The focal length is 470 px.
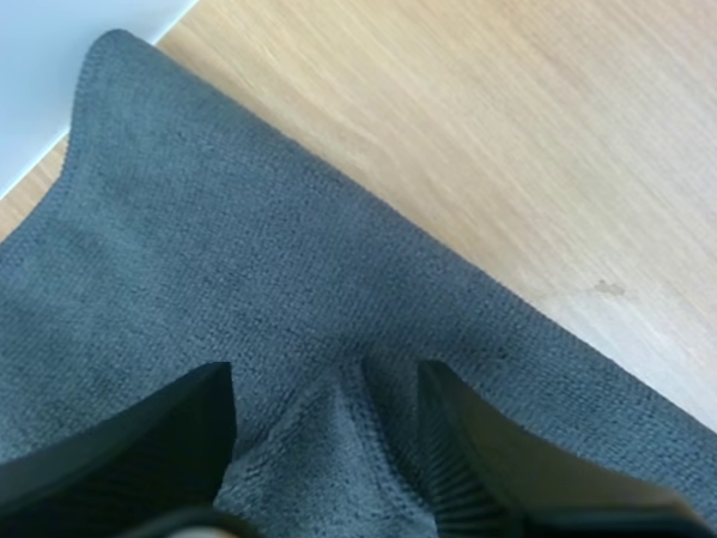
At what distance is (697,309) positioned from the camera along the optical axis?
130mm

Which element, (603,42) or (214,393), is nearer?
(214,393)

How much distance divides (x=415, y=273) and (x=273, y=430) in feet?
0.20

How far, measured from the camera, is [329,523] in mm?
129

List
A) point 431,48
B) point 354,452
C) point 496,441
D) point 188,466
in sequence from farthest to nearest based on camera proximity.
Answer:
point 431,48 → point 354,452 → point 188,466 → point 496,441

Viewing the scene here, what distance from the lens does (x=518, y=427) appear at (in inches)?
3.23

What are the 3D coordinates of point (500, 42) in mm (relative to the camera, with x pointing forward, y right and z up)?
(142, 45, 71)

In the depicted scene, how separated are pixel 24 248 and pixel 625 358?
0.20m

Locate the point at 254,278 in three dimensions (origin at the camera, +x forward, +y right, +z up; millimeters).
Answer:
(151, -33, -3)

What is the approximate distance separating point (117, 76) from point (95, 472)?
12.6 cm

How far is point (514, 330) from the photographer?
125 millimetres

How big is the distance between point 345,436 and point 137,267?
9.1 centimetres

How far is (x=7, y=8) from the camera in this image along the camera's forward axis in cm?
12.6

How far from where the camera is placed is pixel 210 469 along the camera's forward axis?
0.353 ft

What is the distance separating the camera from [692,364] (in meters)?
0.13

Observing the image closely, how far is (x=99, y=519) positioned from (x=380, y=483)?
0.230 feet

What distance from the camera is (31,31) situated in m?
0.14

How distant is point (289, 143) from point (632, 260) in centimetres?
11.0

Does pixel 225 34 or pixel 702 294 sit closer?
pixel 702 294

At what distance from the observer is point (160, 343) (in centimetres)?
15.8

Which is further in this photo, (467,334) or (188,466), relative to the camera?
(467,334)

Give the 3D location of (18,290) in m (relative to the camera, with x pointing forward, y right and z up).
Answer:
(0.167, -0.120, -0.008)

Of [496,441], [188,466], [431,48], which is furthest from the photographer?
[431,48]
